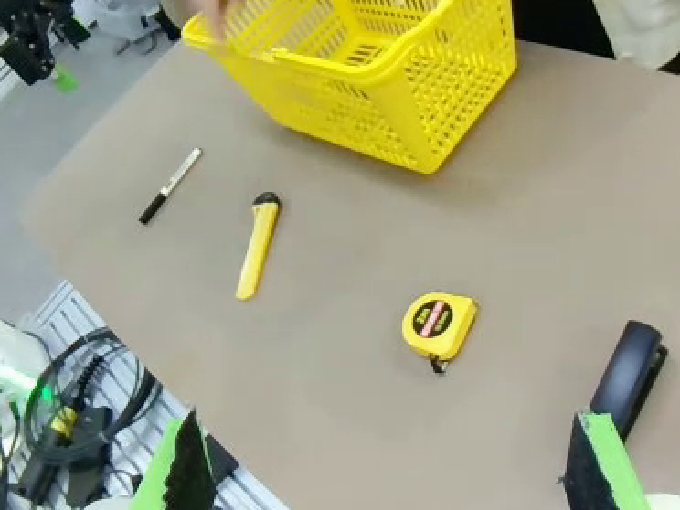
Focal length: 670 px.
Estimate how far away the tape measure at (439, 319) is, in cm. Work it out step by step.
Physical size ~ 6.1 cm
Edge pixels: (422, 354), (452, 294)
Size in the image = sqrt((452 - 422)**2 + (354 - 294)**2) = 67 px
Depth = focal length * physical size / size in the image = 670 * 6.1 / 67 = 61.0 cm
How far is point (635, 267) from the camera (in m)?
0.564
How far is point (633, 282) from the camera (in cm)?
55.7
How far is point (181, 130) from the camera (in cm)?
109.9
